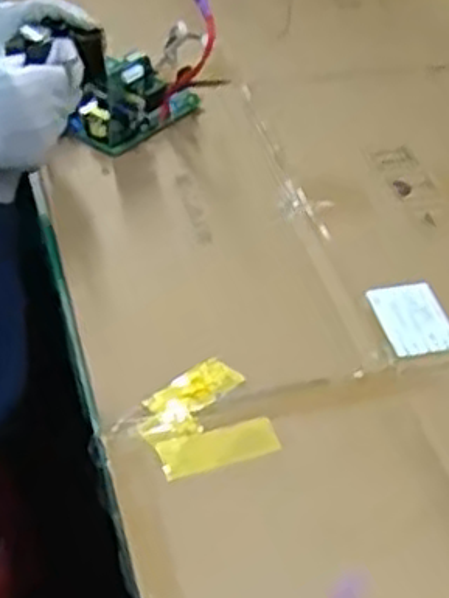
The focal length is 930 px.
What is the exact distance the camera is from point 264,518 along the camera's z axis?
0.537 meters

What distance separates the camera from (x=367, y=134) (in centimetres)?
85.3

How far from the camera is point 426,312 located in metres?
0.683

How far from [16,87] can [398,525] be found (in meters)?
0.412

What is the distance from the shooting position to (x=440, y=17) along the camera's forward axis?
42.07 inches

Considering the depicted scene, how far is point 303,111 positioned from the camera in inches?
35.20

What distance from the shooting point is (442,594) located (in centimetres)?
50.4

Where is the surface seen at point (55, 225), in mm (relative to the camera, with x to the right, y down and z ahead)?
(-136, -58, 779)

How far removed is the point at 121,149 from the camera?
82.3 centimetres

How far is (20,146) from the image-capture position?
28.08 inches

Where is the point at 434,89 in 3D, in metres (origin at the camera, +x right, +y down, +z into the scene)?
(0.214, -0.211, 0.948)

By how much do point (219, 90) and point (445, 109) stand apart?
0.726ft

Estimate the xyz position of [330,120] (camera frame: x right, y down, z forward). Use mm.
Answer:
(100, -166, 880)

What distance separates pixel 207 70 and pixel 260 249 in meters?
0.265

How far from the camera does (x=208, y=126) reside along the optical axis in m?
0.859

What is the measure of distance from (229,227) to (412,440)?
264 millimetres

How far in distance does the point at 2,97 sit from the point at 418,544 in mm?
427

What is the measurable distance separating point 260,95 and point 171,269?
0.776 feet
